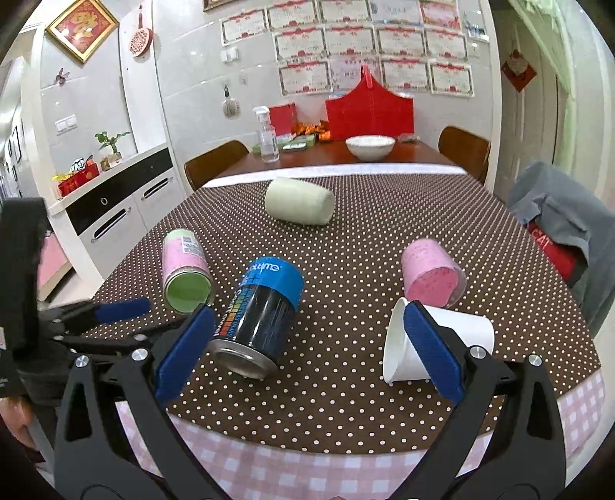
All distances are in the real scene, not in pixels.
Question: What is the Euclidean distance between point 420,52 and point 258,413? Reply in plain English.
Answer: The distance is about 57.5 inches.

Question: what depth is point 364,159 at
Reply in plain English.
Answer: Close to 27.9 inches.

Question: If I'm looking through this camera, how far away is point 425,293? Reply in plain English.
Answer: Approximately 8.5 inches.

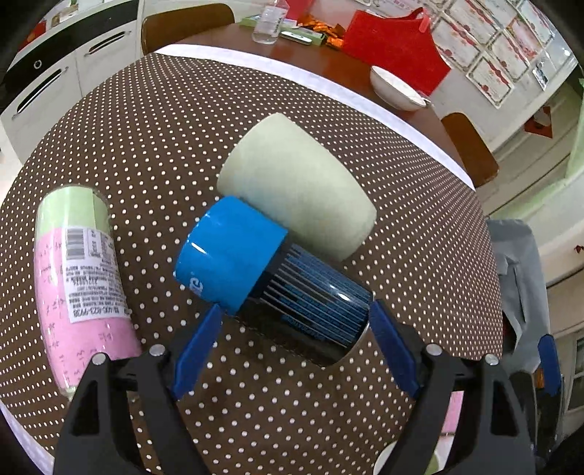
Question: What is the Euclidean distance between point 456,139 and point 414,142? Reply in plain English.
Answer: The distance is about 21.1 inches.

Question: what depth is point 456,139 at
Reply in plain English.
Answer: Close to 25.7 inches.

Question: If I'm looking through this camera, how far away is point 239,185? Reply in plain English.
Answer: Approximately 5.2 inches.

